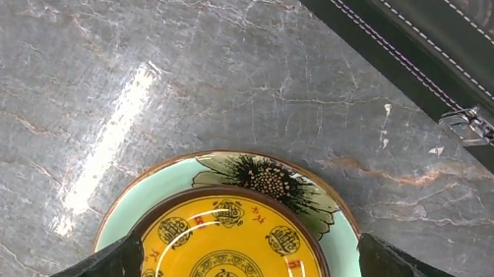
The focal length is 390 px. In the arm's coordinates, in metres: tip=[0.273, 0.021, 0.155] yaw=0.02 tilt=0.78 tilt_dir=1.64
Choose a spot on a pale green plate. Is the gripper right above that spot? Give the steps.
Pale green plate: at (294, 187)
Going straight down, the gripper lands at: (259, 207)
Offset right in the image ≈ 0.023 m
Offset up in the image ≈ 0.013 m
Image right, in the arm's axes = (cos(yaw), sin(yaw)) = (cos(0.02), sin(0.02)) = (1.000, 0.020)
Image up, in the arm's axes = (-sin(yaw), cos(yaw)) = (-0.020, 1.000)
Move = offset right × image right + offset up × image up = 0.023 × (1.000, 0.020) + 0.013 × (-0.020, 1.000) = (0.023, 0.013) m
Goal = tip + move = (0.273, 0.021) + (0.023, 0.013) = (0.296, 0.034) m
Distance to move = √(0.023² + 0.013²) = 0.026 m
Lined up (within 0.02 m)? 0.026 ≥ 0.02, so no
